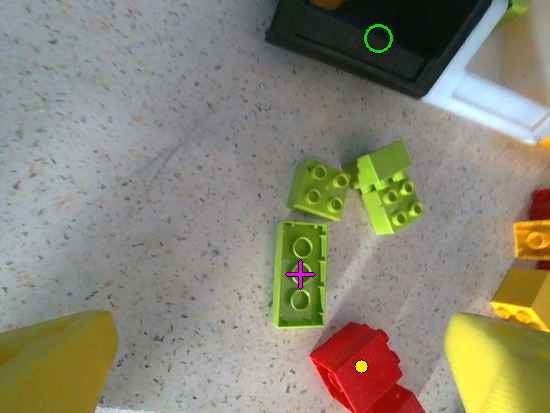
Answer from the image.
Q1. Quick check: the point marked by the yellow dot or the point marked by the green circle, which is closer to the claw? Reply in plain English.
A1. That's the point marked by the yellow dot.

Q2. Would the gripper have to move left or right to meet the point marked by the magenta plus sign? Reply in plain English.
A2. For the point marked by the magenta plus sign, it's right.

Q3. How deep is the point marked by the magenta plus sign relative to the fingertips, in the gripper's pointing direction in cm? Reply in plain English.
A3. Around 10 cm to go.

